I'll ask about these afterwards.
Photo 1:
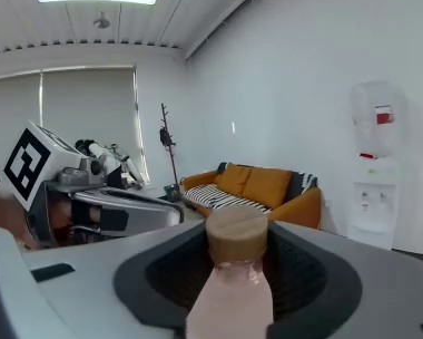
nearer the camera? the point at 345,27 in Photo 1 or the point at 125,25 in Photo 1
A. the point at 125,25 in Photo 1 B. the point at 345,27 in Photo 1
B.
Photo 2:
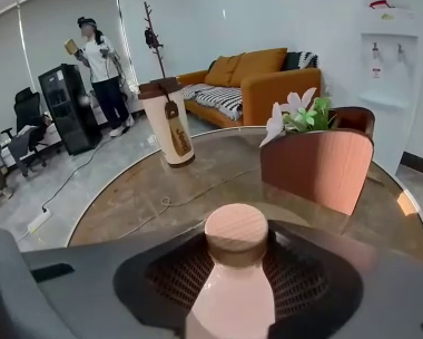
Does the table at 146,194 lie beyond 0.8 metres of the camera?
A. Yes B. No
B.
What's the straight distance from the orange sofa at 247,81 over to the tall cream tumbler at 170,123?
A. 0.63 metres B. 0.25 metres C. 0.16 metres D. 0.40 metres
A.
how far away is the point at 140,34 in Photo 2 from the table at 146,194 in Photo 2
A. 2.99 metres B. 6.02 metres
A.
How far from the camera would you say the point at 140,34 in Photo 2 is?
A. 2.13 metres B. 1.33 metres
A.
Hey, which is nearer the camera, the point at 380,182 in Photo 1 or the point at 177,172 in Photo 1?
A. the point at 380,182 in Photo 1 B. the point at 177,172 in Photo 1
A.
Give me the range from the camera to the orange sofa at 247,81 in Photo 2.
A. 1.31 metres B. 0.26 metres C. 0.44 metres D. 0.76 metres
D.
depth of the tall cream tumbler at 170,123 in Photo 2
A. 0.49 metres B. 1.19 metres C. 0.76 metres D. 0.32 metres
D.
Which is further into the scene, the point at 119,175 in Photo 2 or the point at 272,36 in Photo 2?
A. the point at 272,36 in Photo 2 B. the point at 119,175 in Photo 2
A.
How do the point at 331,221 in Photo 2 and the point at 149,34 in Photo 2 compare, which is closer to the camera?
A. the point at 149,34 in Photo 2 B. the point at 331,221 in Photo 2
B.
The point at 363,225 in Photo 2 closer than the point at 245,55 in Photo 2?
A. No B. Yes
B.
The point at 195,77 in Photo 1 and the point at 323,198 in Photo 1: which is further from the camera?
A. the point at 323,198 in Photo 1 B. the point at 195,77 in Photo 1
B.
